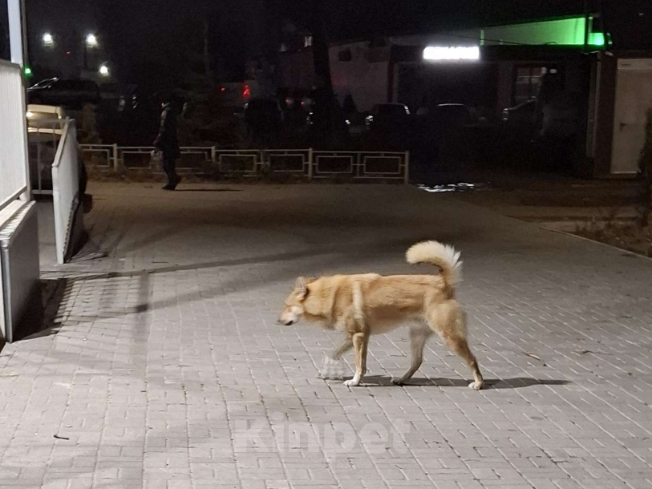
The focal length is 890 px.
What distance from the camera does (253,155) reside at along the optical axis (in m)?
21.2

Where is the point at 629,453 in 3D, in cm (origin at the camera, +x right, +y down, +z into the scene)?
(170, 117, 498)

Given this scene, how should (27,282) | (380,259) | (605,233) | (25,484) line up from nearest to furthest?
(25,484), (27,282), (380,259), (605,233)

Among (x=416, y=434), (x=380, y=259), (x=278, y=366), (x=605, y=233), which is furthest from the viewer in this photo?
(x=605, y=233)

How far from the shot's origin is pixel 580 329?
25.8 feet

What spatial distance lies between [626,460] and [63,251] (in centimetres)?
740

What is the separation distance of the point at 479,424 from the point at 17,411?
283 centimetres

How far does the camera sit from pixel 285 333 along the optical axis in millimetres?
7520

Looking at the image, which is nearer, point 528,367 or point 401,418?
point 401,418

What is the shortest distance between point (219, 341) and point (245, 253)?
427cm

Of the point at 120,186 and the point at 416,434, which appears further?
the point at 120,186

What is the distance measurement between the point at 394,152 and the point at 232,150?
3940mm

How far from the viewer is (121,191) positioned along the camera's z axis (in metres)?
19.0

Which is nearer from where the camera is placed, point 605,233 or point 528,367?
point 528,367

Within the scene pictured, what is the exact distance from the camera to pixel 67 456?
4.74m

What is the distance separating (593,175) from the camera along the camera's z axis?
22669 millimetres

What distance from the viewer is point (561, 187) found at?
2069 centimetres

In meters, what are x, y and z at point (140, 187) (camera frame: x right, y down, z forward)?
(-4.14, -1.28, 19.88)

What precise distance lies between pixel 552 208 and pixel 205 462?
1326 cm

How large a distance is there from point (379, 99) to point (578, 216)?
1773 cm

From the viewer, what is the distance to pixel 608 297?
919cm

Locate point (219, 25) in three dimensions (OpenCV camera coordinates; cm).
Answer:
(-419, -861, 3491)

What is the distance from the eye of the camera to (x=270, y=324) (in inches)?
308
